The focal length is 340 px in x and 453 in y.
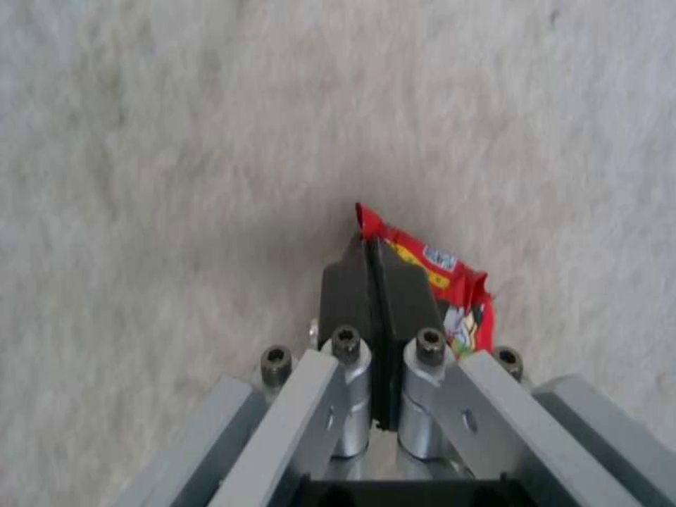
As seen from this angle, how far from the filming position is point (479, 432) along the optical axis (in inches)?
2.93

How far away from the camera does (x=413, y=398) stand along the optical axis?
0.307ft

